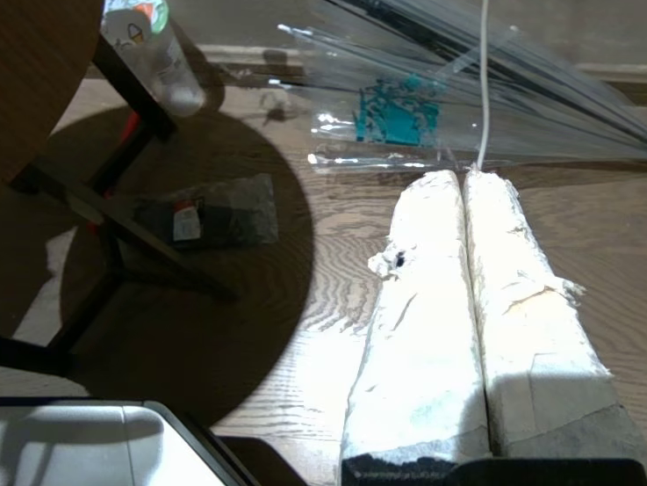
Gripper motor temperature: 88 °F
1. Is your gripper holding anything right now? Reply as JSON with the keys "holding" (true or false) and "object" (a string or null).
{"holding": false, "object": null}
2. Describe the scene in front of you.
I'm looking down at a wooden floor with my two pale, worn-looking fingers reaching into view. Clear plastic packaging with a teal design and some long thin items lies near the wall, and a small clear packet with something dark inside sits in the shadow to the left. Part of a round wooden top with dark legs is at the upper left, and a light grey object with a dark edge is at the lower left.
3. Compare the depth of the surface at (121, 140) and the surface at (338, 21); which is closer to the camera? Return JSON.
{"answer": "surface at (338, 21)"}
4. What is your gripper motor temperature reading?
88 °F
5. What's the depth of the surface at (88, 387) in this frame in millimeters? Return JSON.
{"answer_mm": 788}
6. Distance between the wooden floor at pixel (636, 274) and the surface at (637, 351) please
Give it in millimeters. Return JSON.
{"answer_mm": 103}
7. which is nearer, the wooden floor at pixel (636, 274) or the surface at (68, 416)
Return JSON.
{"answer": "surface at (68, 416)"}
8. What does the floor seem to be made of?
The floor seems to be made of wood, with a visible grain.
